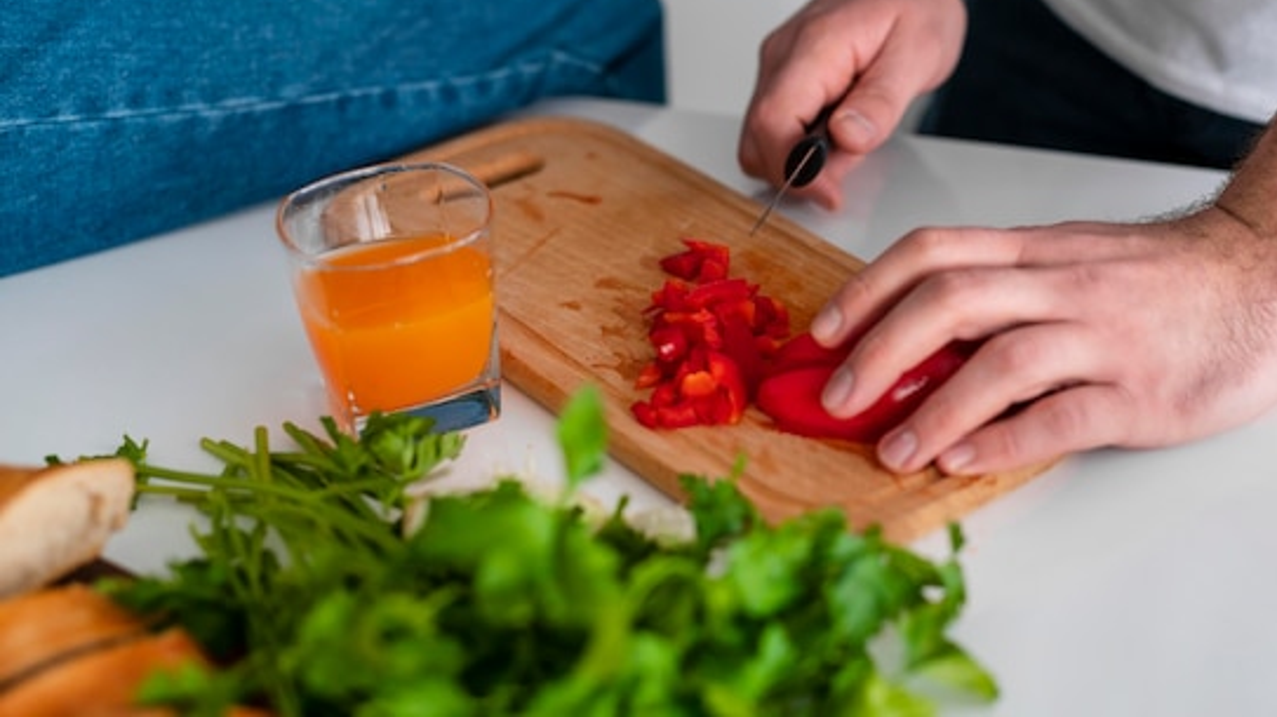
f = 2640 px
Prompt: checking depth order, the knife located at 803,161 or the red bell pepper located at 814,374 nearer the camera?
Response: Pretty sure it's the red bell pepper.

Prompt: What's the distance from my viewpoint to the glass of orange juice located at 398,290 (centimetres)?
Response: It's roughly 87.2cm from the lens.

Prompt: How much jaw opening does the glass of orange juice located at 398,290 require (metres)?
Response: About 0.090m across.

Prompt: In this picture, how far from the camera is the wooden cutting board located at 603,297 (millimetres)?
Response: The camera is 963mm from the wooden cutting board located at 603,297.

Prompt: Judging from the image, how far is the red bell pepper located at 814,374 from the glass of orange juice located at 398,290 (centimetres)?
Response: The distance is about 14.1cm.

